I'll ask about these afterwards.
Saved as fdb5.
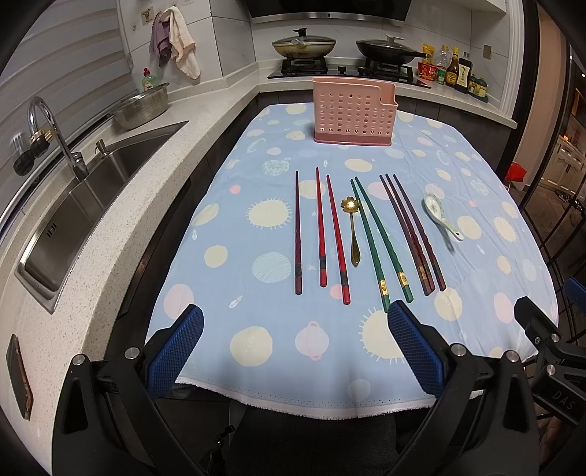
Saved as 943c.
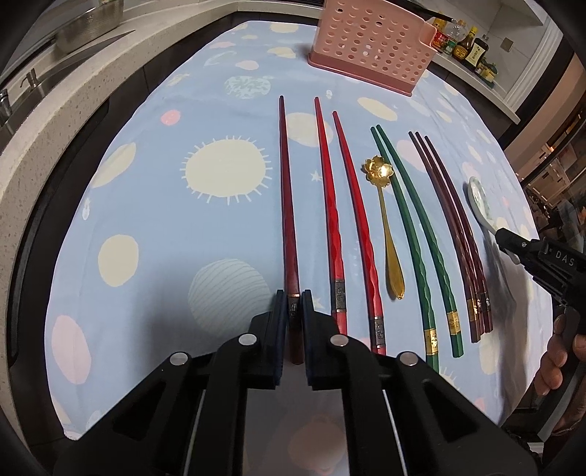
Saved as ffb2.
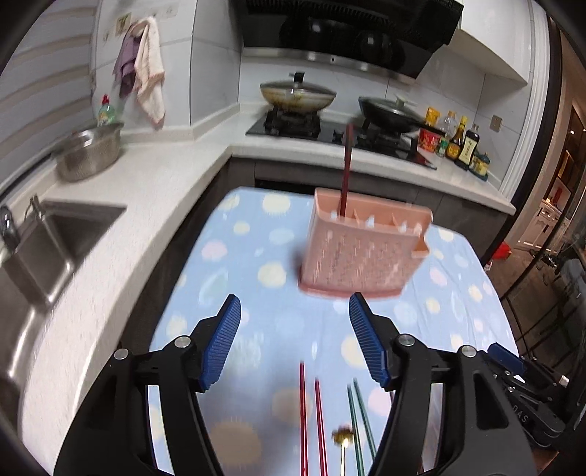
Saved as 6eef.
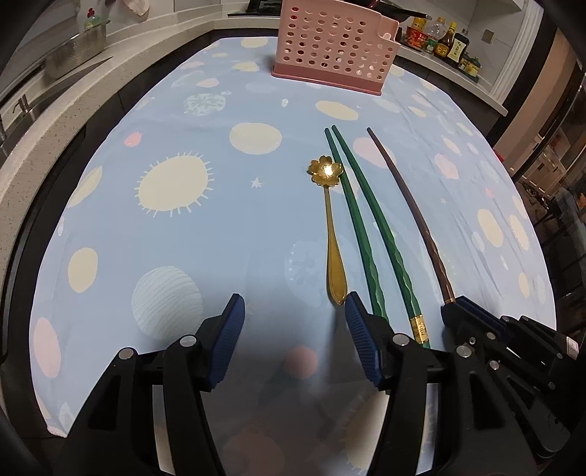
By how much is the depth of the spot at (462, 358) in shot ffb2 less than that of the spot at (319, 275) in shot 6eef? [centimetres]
8.3 centimeters
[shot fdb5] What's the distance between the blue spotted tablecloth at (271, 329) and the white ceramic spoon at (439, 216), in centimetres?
30.5 centimeters
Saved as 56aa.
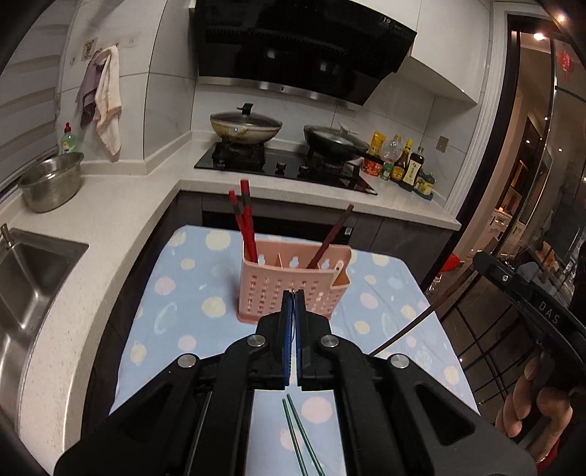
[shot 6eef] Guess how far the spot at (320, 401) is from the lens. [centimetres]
10.0 centimeters
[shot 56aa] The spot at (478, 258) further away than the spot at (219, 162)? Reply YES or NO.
NO
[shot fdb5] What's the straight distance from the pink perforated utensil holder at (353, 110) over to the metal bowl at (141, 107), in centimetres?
72.2 centimeters
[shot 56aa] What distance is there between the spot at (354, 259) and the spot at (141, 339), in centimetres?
53.3 centimeters
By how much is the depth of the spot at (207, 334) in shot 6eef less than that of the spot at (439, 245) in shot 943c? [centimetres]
8.1 centimeters
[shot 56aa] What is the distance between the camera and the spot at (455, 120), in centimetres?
93.3 centimeters
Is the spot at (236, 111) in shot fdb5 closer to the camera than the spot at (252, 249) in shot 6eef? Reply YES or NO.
NO
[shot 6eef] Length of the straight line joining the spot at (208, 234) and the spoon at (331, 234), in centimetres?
8.3 centimeters
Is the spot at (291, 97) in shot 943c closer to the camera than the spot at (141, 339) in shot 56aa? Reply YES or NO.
YES
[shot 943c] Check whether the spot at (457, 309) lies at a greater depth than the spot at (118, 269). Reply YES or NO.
YES
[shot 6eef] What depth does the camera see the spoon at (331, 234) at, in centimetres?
15.4 centimeters
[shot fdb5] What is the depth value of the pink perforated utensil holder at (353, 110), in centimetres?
40.4 centimeters
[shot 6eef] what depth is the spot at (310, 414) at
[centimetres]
9.6 centimeters
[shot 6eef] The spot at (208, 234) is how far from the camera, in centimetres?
14.1 centimeters
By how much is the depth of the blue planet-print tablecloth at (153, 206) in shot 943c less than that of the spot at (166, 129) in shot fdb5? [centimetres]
38.8 centimeters
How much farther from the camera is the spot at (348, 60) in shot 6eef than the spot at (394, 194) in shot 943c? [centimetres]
7.7 centimeters
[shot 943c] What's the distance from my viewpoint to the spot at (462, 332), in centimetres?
13.2 centimeters
